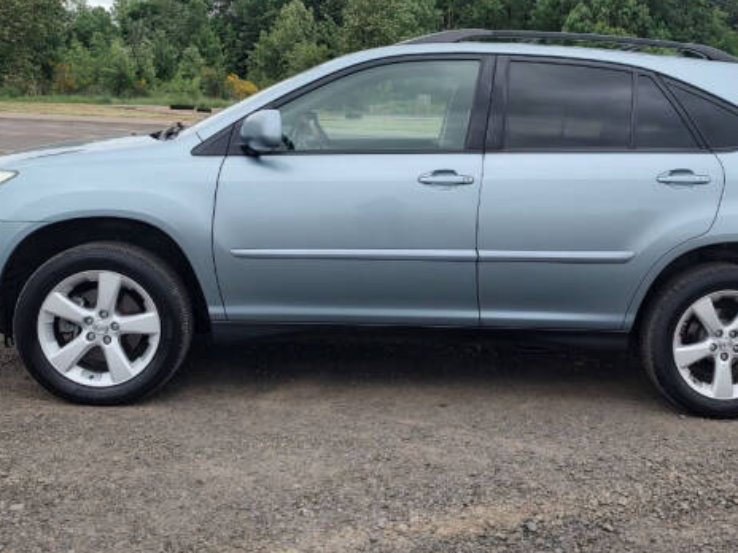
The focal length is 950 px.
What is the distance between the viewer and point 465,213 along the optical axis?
14.2ft

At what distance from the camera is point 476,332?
4498mm

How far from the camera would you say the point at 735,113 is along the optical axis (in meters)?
4.40

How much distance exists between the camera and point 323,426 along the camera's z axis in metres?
4.27

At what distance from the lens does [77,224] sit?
4.65m

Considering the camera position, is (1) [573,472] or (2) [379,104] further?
(2) [379,104]

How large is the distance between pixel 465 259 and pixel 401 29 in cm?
4485

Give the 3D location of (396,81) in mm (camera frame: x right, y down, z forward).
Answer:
(136, -951, 4620)

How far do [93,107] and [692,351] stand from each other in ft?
104

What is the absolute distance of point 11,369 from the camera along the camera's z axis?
17.1 ft

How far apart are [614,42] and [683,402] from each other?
1816 millimetres

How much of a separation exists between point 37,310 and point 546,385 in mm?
2502

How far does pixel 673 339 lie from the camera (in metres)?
4.33

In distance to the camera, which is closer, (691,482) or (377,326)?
(691,482)

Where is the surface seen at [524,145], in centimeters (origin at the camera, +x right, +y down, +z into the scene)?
(73, -62, 442)

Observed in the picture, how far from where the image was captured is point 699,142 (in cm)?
437

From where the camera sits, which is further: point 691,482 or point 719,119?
point 719,119

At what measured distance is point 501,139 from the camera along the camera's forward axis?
4.43 metres

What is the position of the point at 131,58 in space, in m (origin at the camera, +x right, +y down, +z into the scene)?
(-11.74, -10.88, 47.95)

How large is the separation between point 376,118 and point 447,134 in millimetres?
362

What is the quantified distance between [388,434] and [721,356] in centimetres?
158
